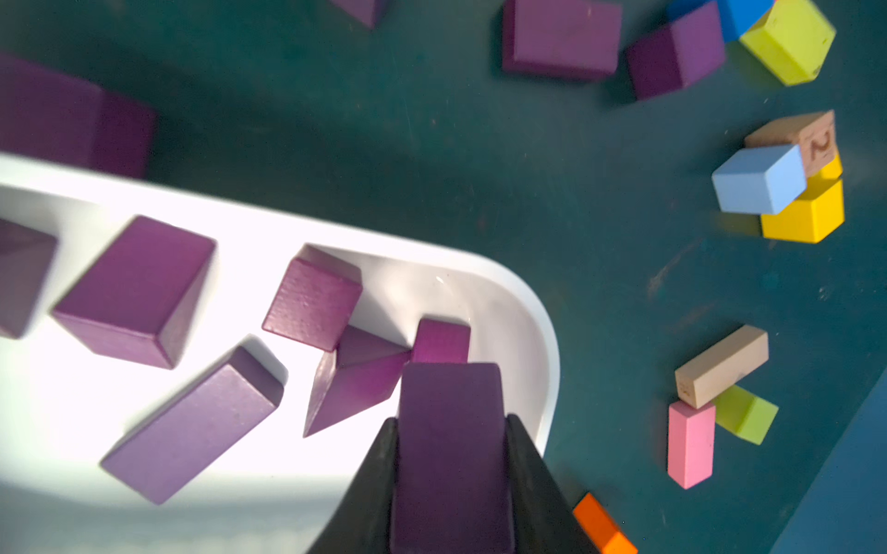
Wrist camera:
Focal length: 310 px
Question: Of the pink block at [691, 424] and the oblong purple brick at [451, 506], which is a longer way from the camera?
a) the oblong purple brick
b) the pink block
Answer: b) the pink block

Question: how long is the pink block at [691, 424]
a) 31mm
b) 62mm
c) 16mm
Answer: b) 62mm

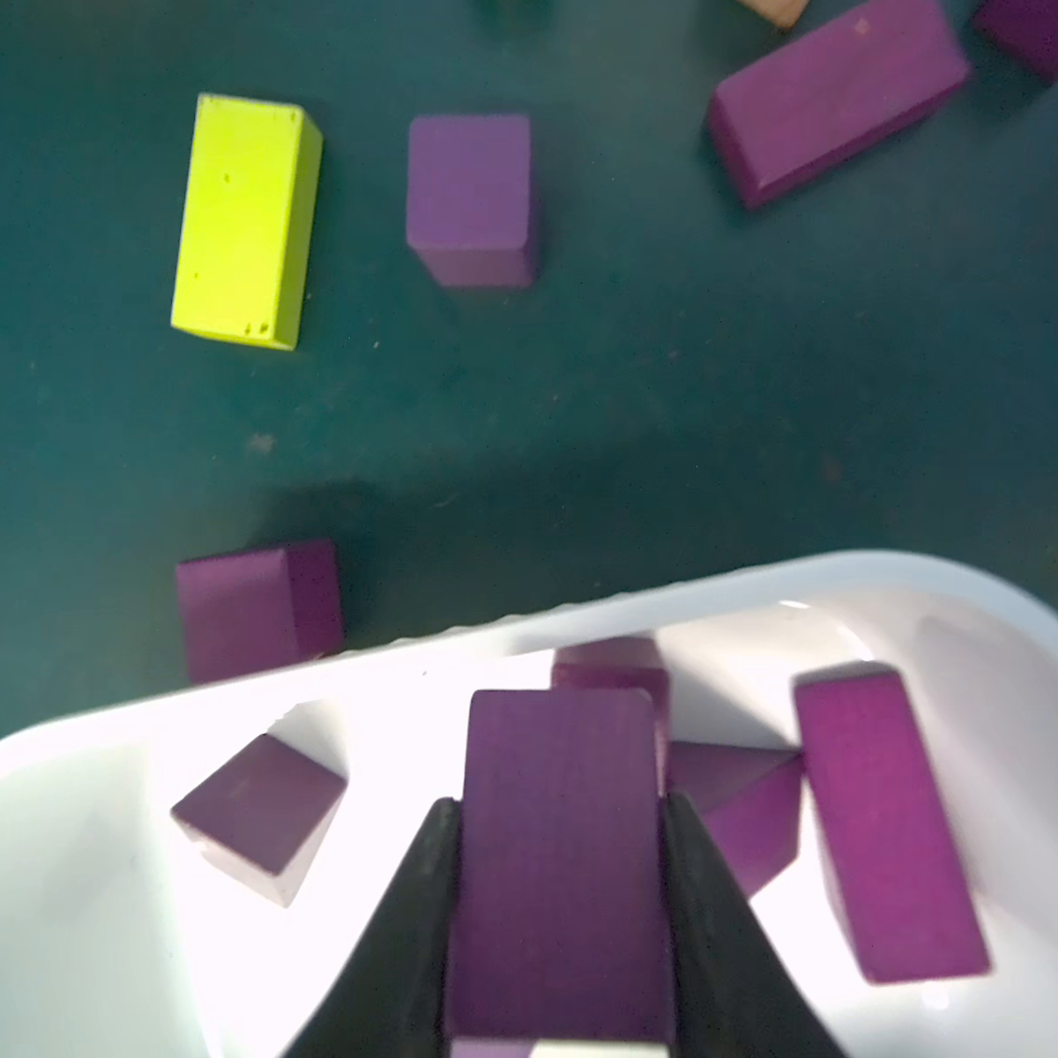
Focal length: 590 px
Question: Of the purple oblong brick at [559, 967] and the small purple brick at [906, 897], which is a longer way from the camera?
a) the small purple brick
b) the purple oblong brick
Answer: a) the small purple brick

